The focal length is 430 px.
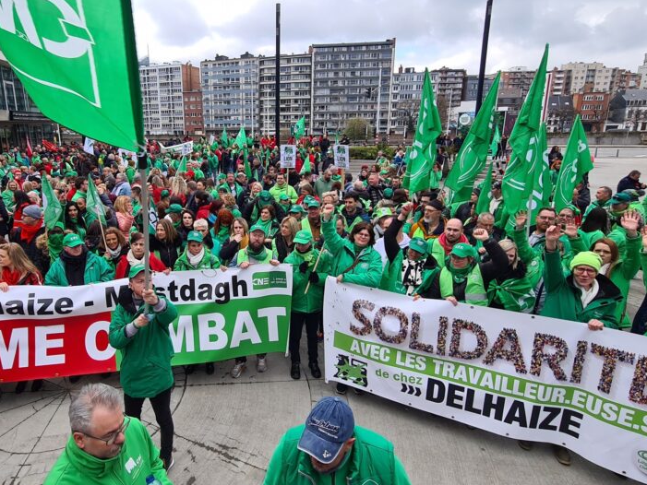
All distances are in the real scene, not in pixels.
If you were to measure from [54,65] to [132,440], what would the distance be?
2043 millimetres

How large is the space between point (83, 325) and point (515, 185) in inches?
241

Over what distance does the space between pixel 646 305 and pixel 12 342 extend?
6.97 m

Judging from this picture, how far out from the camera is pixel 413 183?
30.1ft

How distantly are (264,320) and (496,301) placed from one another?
2488 mm

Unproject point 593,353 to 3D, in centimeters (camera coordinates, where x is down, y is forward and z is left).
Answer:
(90, 401, -219)

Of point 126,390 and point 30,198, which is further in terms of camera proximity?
point 30,198

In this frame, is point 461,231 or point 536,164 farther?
point 536,164

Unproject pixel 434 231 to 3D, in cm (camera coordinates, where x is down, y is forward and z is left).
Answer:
(-17, 669, -158)

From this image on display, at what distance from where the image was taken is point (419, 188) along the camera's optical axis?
921 centimetres

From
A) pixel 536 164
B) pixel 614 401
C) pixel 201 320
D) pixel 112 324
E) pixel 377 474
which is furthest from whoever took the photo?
pixel 536 164

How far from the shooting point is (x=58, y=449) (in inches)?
150

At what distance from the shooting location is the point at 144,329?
3.28 metres

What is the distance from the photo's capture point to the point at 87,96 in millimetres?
2183

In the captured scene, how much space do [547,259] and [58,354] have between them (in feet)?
16.5

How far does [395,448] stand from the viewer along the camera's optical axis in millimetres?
4293

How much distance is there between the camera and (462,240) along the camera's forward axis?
538cm

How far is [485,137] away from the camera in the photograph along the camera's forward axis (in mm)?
8001

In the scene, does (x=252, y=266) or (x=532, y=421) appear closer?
(x=532, y=421)

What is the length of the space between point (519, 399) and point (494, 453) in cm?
54

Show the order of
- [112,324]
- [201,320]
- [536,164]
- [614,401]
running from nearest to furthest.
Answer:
[112,324] < [614,401] < [201,320] < [536,164]

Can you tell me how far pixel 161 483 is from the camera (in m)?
2.27

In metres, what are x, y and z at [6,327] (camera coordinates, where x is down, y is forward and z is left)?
(0.92, 4.25, 3.39)
